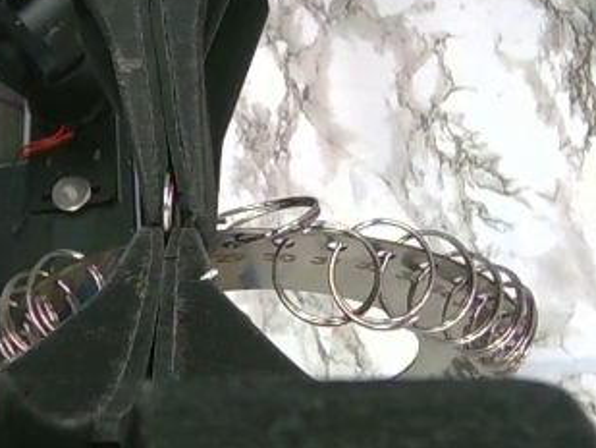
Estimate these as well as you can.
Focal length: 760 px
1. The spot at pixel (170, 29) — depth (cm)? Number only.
14.1
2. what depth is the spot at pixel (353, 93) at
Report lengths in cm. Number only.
58.9
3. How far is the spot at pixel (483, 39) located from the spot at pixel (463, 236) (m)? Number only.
0.172
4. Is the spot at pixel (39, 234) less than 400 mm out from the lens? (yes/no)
no
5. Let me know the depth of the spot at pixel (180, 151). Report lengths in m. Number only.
0.146
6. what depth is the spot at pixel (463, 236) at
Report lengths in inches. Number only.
20.9
